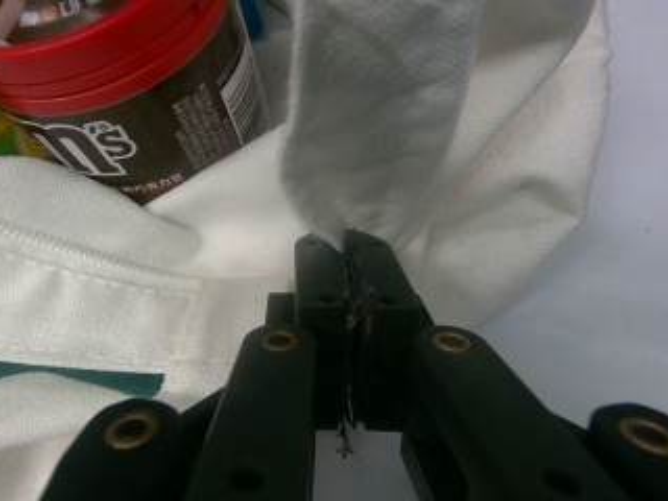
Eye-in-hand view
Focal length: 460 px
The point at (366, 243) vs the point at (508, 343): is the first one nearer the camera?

Yep.

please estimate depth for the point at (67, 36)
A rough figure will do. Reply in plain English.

The depth is 8cm.

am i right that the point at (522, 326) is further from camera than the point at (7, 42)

Yep.

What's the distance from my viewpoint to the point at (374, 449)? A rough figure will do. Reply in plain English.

Somewhere near 11cm.

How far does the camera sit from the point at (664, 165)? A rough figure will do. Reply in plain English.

Close to 14cm.

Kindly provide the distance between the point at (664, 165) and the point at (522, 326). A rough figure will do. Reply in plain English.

Straight line: 7cm.

